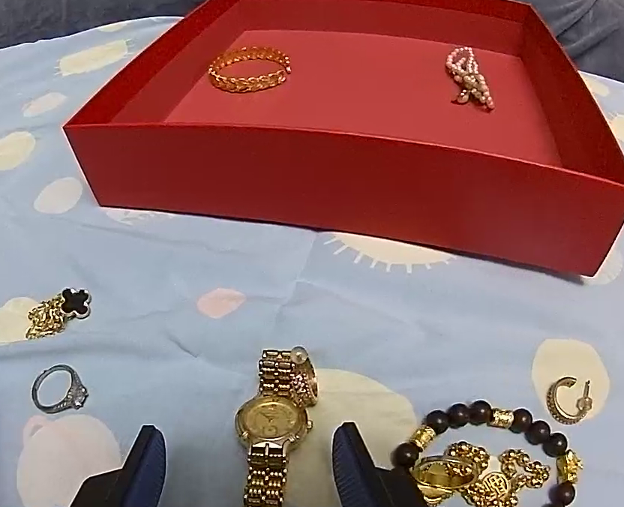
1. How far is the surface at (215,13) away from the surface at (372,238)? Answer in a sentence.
They're about 23.4 centimeters apart.
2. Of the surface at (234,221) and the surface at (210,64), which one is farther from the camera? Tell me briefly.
Farther: the surface at (210,64)
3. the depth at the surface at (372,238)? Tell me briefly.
About 19.3 centimeters.
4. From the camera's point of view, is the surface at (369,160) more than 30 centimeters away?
nope
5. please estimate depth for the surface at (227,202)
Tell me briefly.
Looks like 19.5 centimeters.
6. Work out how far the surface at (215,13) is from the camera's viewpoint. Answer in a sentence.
That's 31.3 centimeters.
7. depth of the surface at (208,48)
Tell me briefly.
About 30.8 centimeters.
